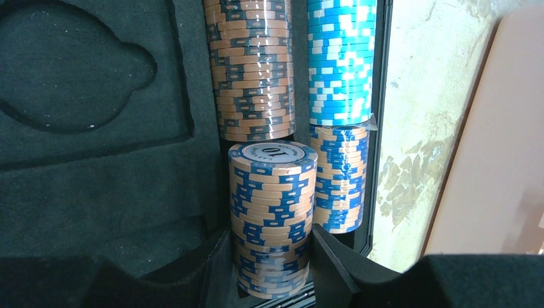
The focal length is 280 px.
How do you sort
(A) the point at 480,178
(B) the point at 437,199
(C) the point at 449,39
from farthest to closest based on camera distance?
(B) the point at 437,199 → (A) the point at 480,178 → (C) the point at 449,39

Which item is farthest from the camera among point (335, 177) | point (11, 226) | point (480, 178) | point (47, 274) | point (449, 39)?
point (480, 178)

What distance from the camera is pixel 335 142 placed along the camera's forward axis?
153mm

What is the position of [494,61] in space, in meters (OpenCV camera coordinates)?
(0.221, -0.097, 0.280)

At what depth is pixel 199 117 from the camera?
5.03 inches

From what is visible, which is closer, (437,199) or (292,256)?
(292,256)

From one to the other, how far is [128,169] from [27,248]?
0.050 metres

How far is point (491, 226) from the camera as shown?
272 millimetres

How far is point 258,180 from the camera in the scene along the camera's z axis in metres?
0.108

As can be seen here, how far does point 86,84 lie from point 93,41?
19mm

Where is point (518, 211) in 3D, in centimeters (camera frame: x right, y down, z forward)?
(22.0, 4.9, 25.1)

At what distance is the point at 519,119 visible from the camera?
0.256 metres

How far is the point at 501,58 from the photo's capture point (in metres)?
0.273

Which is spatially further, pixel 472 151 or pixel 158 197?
pixel 472 151

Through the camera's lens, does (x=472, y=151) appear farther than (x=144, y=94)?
Yes

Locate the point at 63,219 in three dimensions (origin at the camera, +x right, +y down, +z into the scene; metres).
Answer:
(-0.089, 0.026, 0.115)

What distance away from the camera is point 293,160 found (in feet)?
0.372

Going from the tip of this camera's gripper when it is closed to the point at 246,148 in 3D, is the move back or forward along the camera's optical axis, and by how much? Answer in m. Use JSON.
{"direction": "back", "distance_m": 0.022}

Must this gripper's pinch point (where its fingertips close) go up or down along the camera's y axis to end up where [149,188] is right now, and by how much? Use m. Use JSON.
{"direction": "up", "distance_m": 0.022}

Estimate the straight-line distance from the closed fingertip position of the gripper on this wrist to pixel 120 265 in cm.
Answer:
8.8

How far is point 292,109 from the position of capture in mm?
134

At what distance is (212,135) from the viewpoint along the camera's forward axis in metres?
0.133

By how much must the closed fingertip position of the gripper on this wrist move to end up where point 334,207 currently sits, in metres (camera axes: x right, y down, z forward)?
(0.037, -0.006, 0.021)

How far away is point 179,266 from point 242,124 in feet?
0.215

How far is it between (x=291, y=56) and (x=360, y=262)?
0.091 metres

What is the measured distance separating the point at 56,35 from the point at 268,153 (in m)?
0.100

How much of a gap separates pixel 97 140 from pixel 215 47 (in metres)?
0.066
